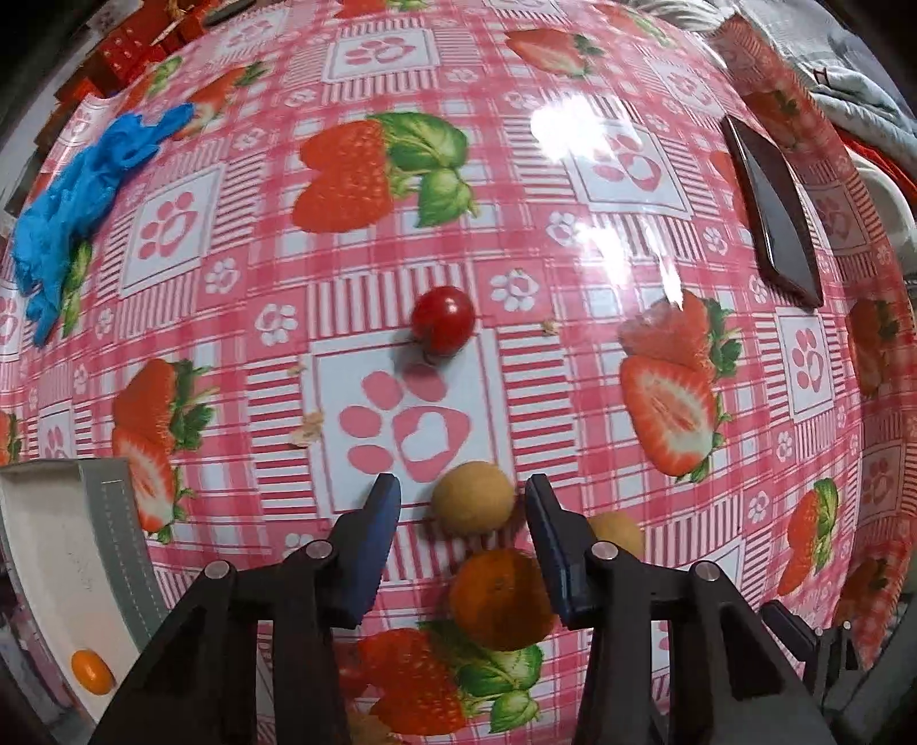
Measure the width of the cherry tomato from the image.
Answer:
roughly 0.023 meters
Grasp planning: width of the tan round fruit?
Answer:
roughly 0.026 meters
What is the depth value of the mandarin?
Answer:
roughly 0.097 meters
